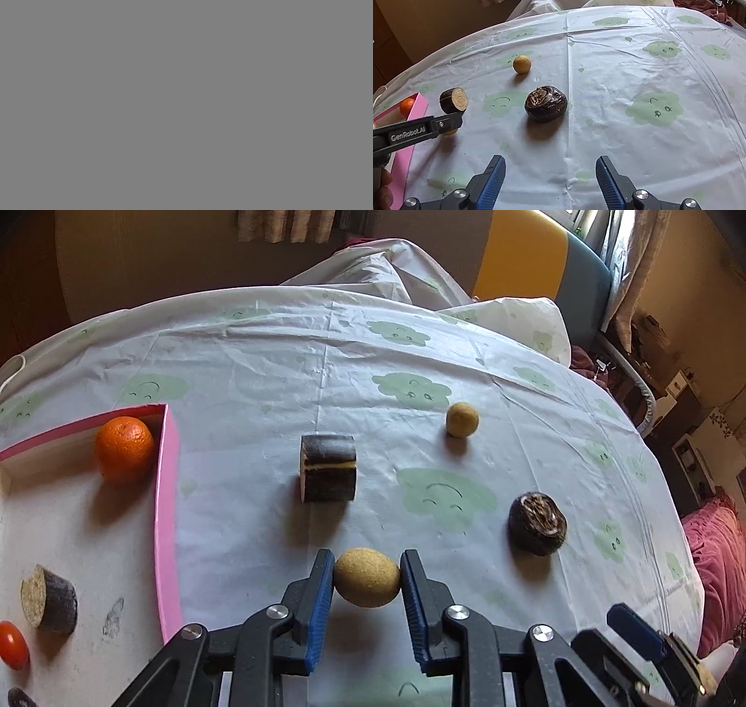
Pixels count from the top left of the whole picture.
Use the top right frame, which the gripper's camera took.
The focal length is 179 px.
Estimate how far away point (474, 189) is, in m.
0.079
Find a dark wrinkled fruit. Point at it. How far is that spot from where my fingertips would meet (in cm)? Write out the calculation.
Where the fingertips would meet: pixel (551, 160), depth ≈ 12.9 cm
Dark wrinkled fruit: pixel (546, 103), depth ≈ 17.0 cm
Ahead = object depth − fingertip depth = 17.0 − 12.9 = 4.1 cm
Right of the fingertips ≈ -0.5 cm
Down from the fingertips ≈ -4.3 cm
Straight-line distance = √(ahead² + right² + down²) = √(4.1² + (-0.5)² + (-4.3)²) = 6.0 cm
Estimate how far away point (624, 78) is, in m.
0.195
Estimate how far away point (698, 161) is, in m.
0.111
